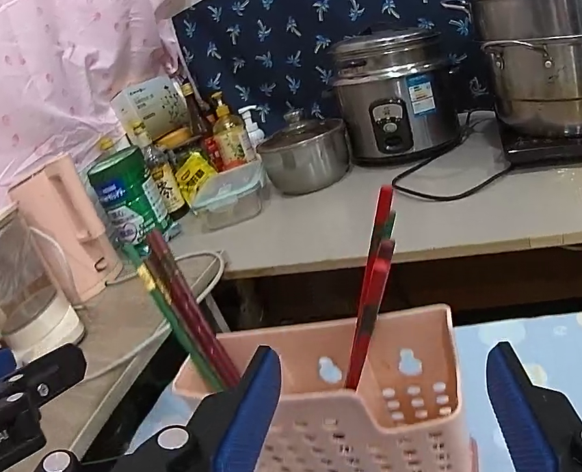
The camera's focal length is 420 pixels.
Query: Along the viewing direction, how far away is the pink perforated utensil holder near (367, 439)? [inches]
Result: roughly 9.1 inches
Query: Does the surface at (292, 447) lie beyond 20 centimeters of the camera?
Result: yes
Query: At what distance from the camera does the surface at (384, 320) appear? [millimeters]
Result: roughly 258 millimeters
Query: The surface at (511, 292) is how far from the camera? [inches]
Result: roughly 24.1 inches
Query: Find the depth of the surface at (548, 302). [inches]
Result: roughly 23.8 inches
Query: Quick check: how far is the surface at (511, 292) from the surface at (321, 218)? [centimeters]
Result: roughly 33.7 centimeters
